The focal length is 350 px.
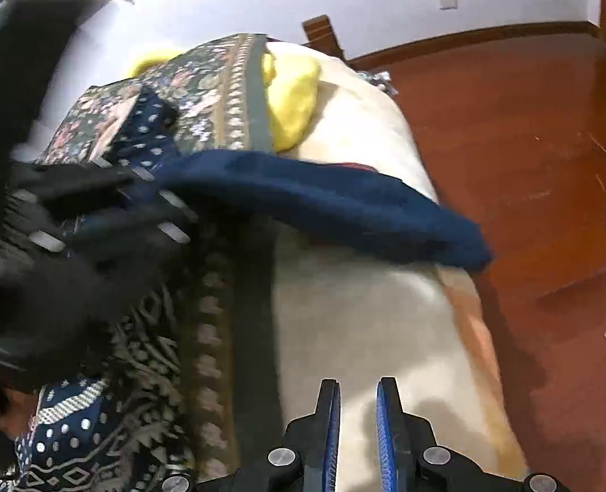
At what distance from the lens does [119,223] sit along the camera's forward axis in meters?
0.12

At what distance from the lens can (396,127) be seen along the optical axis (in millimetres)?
427

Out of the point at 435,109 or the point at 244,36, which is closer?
the point at 244,36

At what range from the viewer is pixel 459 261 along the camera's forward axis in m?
0.20

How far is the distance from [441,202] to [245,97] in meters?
0.68

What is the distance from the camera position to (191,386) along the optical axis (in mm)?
172

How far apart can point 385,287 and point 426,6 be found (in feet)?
5.19

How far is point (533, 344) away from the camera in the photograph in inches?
23.67

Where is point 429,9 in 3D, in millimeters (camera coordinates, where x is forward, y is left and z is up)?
(1230, -497, 1091)

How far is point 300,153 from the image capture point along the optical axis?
37.6 centimetres

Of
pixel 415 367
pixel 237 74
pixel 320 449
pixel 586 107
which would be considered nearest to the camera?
pixel 320 449

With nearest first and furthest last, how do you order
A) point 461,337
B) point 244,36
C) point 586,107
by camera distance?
point 461,337 < point 244,36 < point 586,107

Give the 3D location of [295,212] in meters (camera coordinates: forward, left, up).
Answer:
(0.186, 0.004, 0.018)

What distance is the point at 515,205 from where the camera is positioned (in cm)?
79.7

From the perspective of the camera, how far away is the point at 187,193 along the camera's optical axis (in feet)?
0.56

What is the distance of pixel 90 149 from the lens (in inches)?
18.24

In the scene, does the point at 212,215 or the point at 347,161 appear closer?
the point at 212,215

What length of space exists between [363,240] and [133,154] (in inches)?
12.11

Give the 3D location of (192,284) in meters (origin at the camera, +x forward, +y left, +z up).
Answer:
(0.208, 0.069, -0.022)

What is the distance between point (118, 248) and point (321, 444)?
0.291 feet

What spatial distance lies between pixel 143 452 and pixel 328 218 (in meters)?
0.16

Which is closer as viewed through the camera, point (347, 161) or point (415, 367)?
point (415, 367)

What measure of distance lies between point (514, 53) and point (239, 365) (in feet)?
5.53
